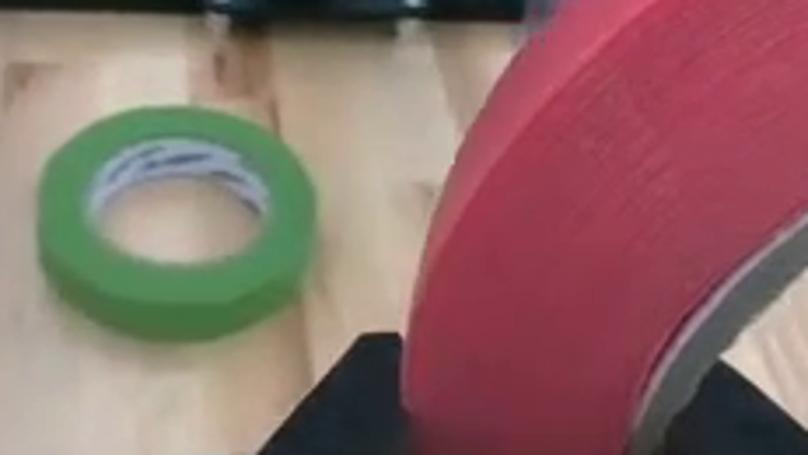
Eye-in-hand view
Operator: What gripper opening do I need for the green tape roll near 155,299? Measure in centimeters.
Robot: Approx. 11.6 centimeters
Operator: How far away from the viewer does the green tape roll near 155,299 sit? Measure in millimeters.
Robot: Approx. 461 millimeters
